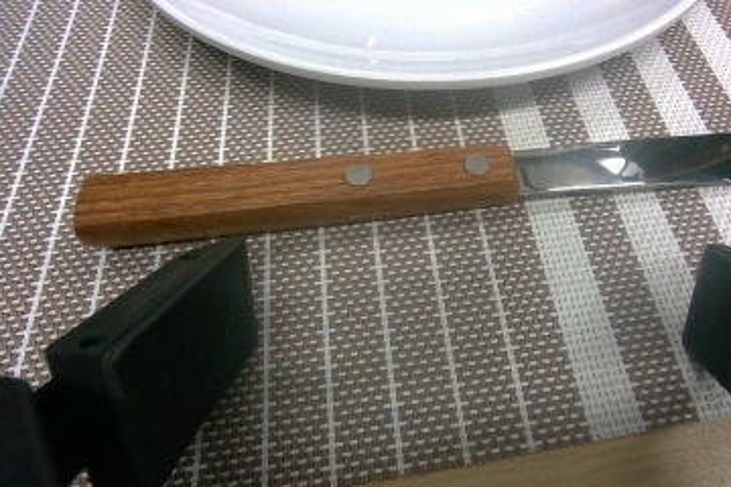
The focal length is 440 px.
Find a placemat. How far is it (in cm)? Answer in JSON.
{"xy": [472, 329], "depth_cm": 9.5}
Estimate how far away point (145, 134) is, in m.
0.119
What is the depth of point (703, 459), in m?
0.083
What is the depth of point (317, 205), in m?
0.098
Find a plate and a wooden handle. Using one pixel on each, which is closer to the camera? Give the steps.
Plate: pixel (421, 45), depth ≈ 12.8 cm
Wooden handle: pixel (139, 207), depth ≈ 9.5 cm
Comparison: 9.5 < 12.8
Answer: wooden handle
